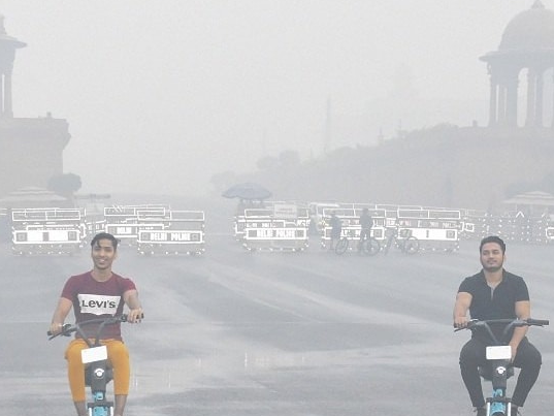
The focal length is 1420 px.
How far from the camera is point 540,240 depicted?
70699 millimetres

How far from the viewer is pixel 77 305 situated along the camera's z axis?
10.5m

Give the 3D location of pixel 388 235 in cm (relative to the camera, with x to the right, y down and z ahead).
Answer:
(433, 108, 5498)

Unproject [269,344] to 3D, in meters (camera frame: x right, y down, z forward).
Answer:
(-0.11, 2.05, 21.33)

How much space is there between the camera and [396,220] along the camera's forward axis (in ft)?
197

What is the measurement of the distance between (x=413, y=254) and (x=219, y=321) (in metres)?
29.6

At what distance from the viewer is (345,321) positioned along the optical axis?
83.7 ft

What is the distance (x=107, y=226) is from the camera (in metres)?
54.6

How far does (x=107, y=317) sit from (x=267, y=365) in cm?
809

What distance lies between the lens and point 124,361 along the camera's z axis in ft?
33.7

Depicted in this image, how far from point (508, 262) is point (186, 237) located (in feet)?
36.5

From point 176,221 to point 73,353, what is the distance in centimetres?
4030

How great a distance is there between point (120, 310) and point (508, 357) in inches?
114

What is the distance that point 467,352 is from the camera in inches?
419

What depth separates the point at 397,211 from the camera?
63573 millimetres

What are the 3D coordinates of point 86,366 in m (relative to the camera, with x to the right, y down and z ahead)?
(-1.37, 1.14, 10.18)

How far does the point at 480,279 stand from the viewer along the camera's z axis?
10859 millimetres
